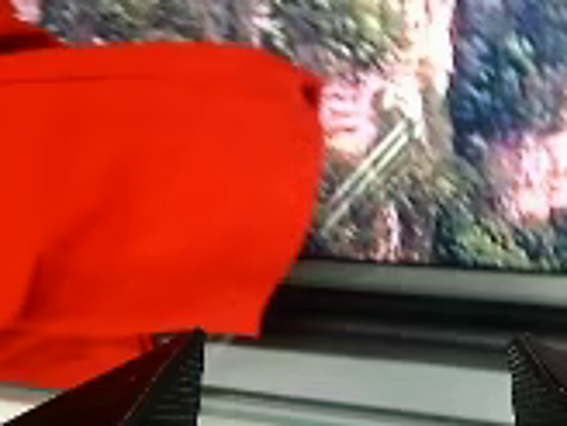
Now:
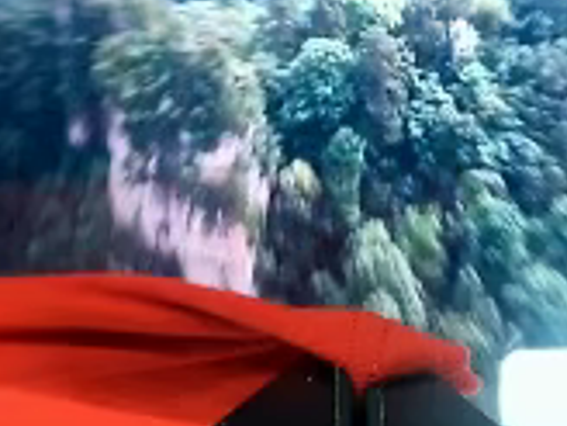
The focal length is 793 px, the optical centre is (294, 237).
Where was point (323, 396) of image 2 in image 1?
on the gripper
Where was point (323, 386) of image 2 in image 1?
on the gripper
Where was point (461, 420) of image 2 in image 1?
on the gripper
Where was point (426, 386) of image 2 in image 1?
on the gripper
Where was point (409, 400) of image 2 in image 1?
on the gripper
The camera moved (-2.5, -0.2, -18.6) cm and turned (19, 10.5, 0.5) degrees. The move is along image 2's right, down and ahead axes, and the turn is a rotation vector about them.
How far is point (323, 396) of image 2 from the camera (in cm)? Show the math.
Match in image 1: it moves with the camera, so can't triangulate
Depth ≈ 12.9 cm
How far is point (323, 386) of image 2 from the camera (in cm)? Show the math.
Match in image 1: it moves with the camera, so can't triangulate
Depth ≈ 13.2 cm
